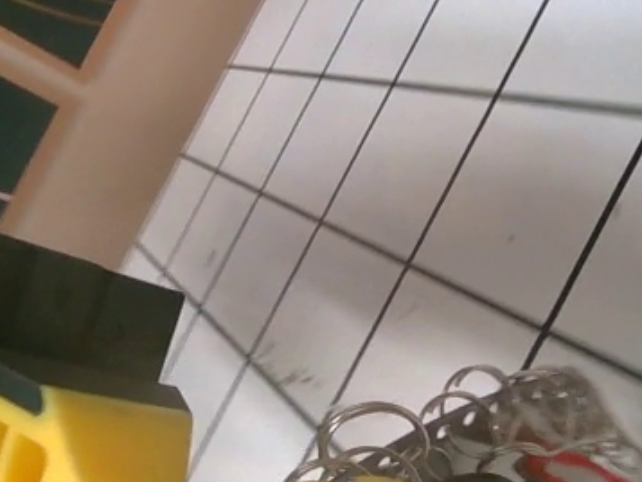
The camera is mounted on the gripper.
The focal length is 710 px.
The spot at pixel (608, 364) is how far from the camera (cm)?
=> 26.1 centimeters
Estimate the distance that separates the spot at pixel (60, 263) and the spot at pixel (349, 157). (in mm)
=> 290 millimeters
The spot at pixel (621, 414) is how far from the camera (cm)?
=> 25.0 centimeters
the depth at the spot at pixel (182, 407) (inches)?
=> 6.3 inches
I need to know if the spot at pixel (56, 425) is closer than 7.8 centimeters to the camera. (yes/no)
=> no
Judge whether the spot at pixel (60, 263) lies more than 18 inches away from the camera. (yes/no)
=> no
